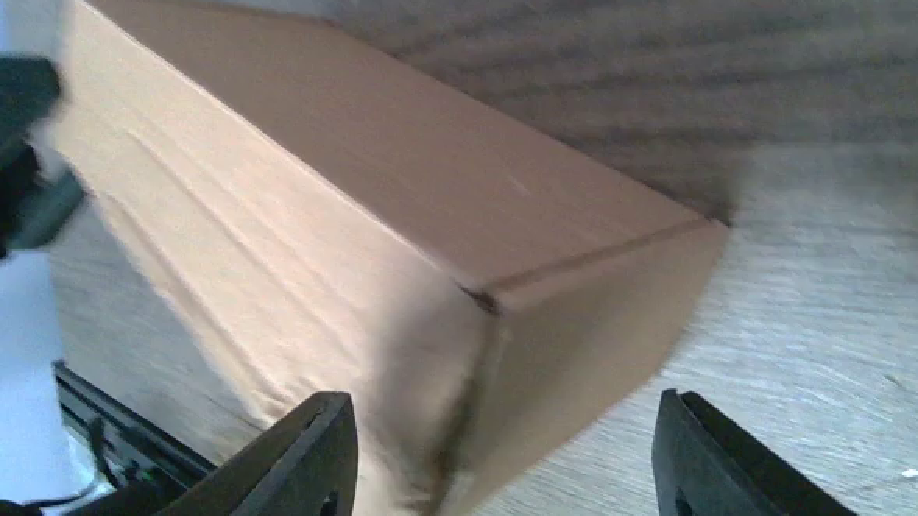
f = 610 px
To reach the box at <351, 229>, the hand has to go left.
Measured along the approach axis, the fingertips are short of the box at <351, 229> by 21 millimeters.
